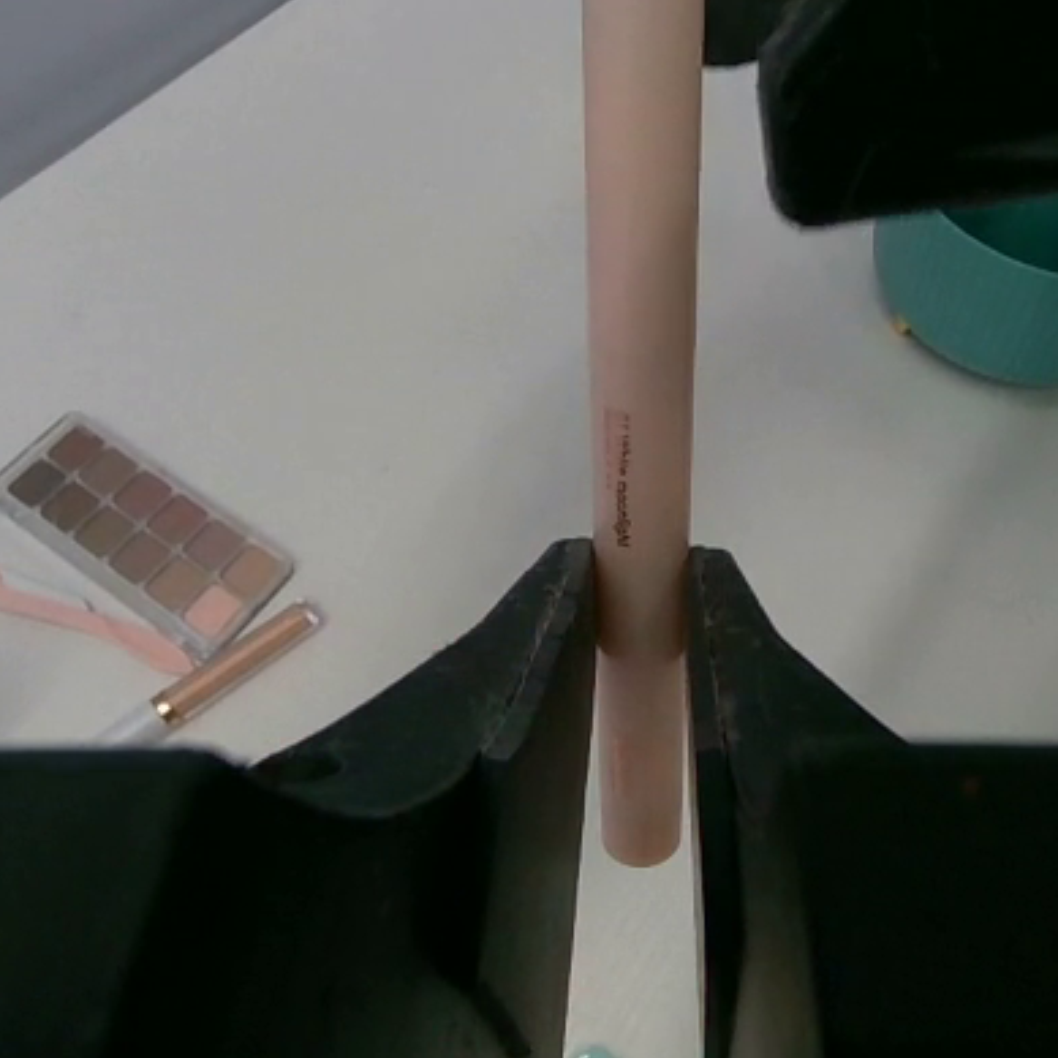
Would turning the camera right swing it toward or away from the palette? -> Away from.
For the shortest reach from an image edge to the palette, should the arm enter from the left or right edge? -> Left.
